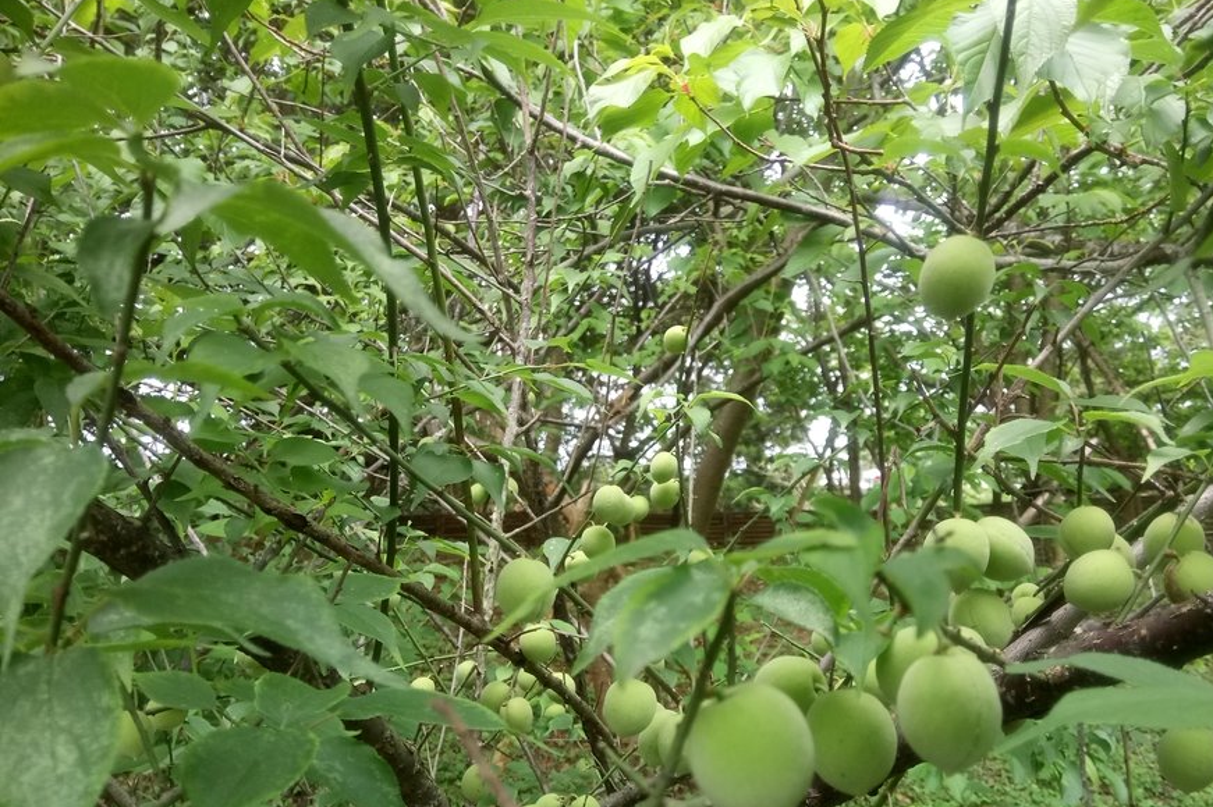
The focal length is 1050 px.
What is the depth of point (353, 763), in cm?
31.1
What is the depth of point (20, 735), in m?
0.217
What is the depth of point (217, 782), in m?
0.268
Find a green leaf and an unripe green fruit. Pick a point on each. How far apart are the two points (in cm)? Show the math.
Green leaf: pixel (238, 608), depth ≈ 23.3 cm
Unripe green fruit: pixel (752, 756), depth ≈ 24.0 cm
Difference across the image ≈ 11.9 cm
Depth difference = 24.0 - 23.3 = 0.7 cm
Straight-line distance = √(difference across the image² + depth difference²) = √(11.9² + 0.7²) = 11.9 cm
